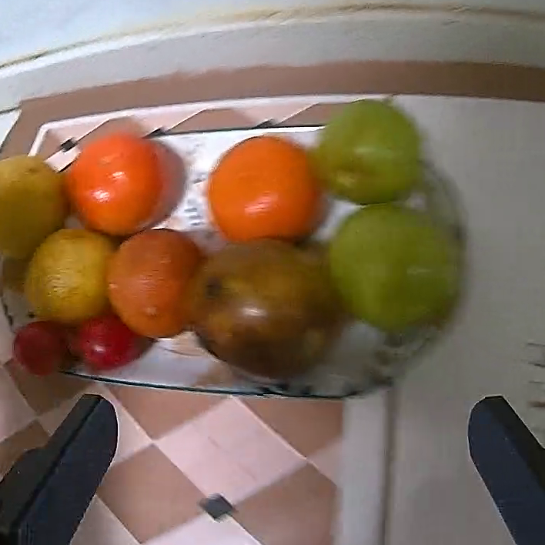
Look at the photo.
Would the test x < width / 2 evaluate to true for the fruit plate at <364, 363>? No
Suppose the image is mirrored so that its top and bottom trade places. Is the fruit plate at <364, 363> then on the right or left side? Right
